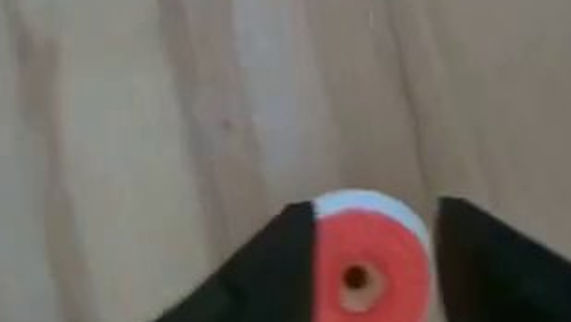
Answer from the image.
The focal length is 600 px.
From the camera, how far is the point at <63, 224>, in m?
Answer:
0.196 meters
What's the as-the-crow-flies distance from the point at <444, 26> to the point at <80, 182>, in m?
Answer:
0.128 meters
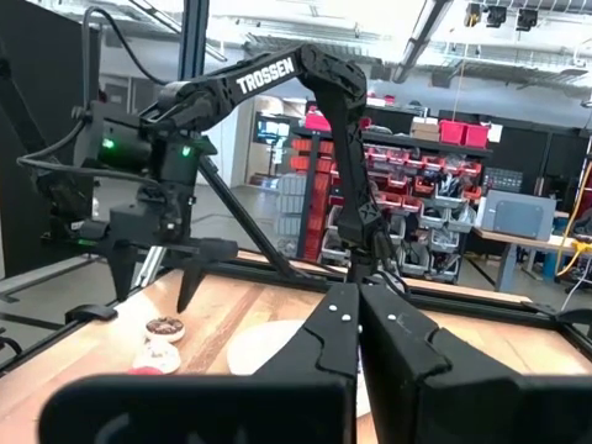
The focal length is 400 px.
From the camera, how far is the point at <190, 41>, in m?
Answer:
0.739 meters
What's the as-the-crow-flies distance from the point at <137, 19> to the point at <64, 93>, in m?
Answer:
2.764 meters
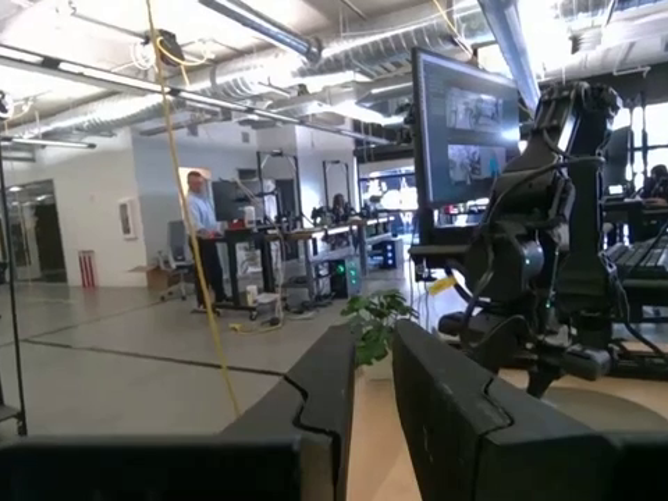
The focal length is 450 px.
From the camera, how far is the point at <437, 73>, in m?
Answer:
1.229 meters
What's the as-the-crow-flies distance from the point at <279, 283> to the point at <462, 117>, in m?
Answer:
3.544 meters
